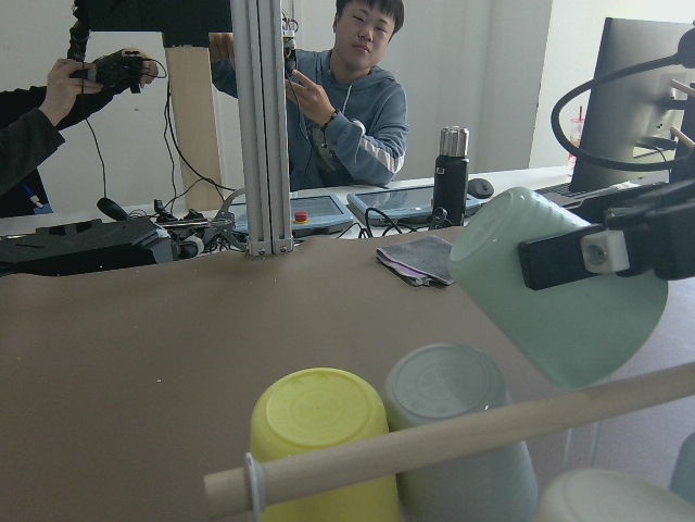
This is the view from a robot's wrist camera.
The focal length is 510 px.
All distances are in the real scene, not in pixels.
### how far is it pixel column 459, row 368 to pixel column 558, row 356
It's about 0.051 m.

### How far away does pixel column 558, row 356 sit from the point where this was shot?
About 0.248 m from the camera.

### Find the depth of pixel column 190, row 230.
Pixel column 190, row 230 sits about 1.054 m away.

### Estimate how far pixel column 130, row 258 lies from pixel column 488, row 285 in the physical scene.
About 0.664 m, straight-line.

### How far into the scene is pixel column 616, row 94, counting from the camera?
The depth is 0.955 m.

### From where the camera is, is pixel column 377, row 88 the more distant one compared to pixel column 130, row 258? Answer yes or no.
Yes.

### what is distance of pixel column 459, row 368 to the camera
Close to 0.241 m.

